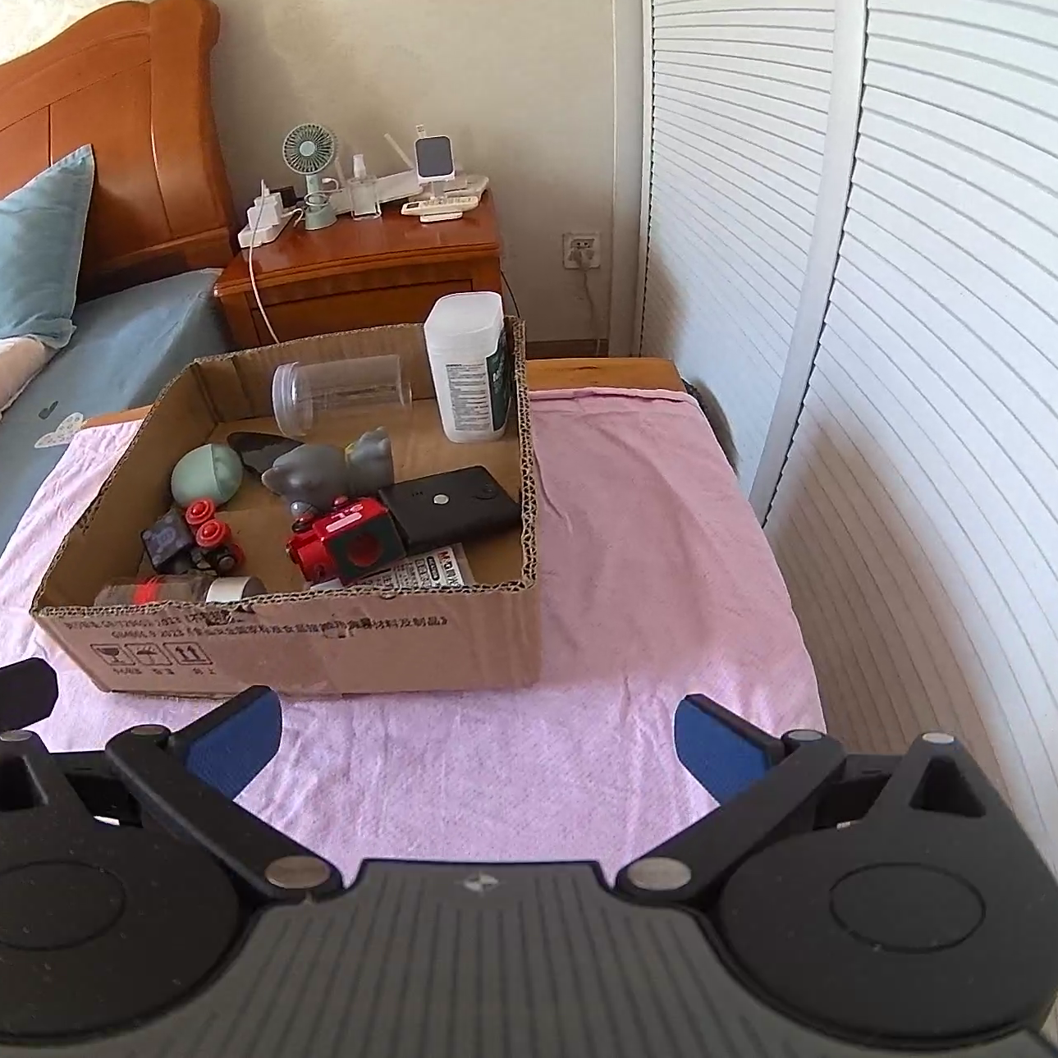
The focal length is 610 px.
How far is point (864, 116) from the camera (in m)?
0.338
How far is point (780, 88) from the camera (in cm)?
48.5
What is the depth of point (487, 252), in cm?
87.0
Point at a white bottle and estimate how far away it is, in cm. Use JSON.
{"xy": [470, 359], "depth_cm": 35.4}
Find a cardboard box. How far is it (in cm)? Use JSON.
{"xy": [297, 641], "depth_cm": 25.4}
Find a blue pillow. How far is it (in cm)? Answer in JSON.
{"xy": [1, 277], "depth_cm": 75.1}
